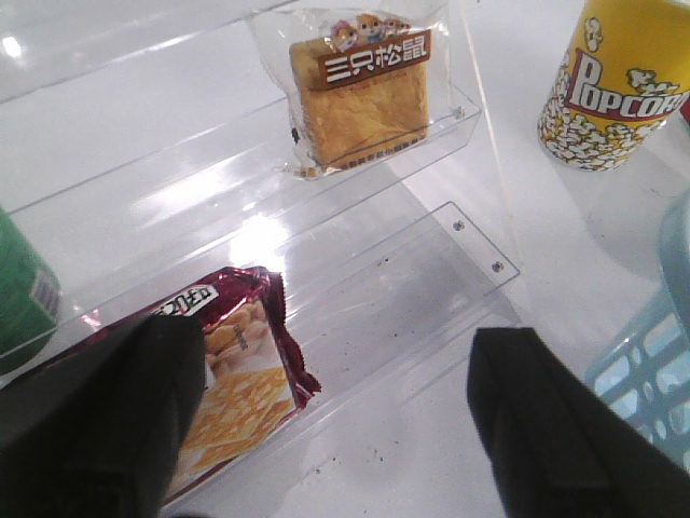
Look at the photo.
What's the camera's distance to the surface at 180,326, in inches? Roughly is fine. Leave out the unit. 4
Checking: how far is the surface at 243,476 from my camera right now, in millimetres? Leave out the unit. 333
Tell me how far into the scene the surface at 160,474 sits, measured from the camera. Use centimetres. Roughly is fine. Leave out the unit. 8
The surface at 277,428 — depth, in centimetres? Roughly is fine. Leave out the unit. 34
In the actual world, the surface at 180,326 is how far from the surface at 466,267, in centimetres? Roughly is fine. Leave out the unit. 35
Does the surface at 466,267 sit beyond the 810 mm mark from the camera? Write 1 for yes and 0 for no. 0
